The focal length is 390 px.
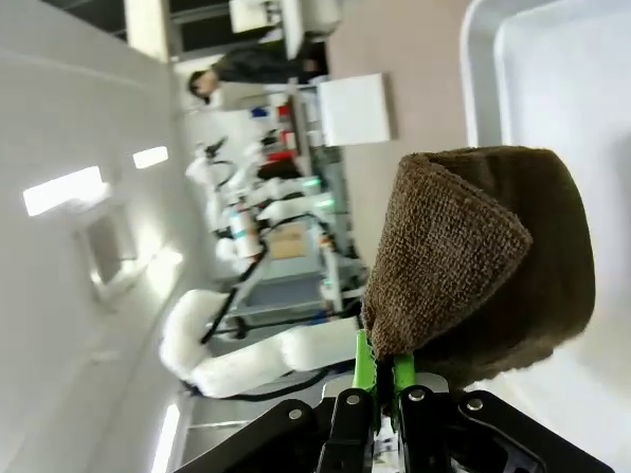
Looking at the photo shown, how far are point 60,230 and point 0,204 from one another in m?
0.626

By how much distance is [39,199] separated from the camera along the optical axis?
80.34 inches

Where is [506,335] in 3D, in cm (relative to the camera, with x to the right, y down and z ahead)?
(6.7, 3.5, 12.1)

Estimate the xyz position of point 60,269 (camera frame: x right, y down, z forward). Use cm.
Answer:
(-168.5, 21.2, 217.4)

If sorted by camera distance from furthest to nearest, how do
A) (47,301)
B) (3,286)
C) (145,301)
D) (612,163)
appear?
(145,301) > (47,301) > (3,286) > (612,163)

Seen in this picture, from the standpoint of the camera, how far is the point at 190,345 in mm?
945

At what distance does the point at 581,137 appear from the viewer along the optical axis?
0.196 m

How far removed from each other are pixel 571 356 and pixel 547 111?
175 mm

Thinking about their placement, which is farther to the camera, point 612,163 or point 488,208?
point 612,163

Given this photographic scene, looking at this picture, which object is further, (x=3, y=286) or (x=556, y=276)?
(x=3, y=286)

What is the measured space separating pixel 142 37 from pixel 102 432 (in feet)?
16.735

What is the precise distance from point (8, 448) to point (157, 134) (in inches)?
165.53

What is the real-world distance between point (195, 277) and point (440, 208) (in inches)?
209.38

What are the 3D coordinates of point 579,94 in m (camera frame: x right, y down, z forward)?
(0.162, -0.087, 0.187)

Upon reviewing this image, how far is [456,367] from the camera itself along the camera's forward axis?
125 mm

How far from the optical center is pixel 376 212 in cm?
77.3

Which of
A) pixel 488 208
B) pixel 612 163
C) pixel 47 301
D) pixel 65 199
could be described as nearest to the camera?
pixel 488 208

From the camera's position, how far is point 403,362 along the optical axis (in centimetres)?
11.6

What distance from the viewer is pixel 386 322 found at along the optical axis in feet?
0.387

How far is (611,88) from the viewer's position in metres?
0.159

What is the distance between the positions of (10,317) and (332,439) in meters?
2.237

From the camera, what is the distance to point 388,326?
4.63 inches

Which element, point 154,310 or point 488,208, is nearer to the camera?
point 488,208
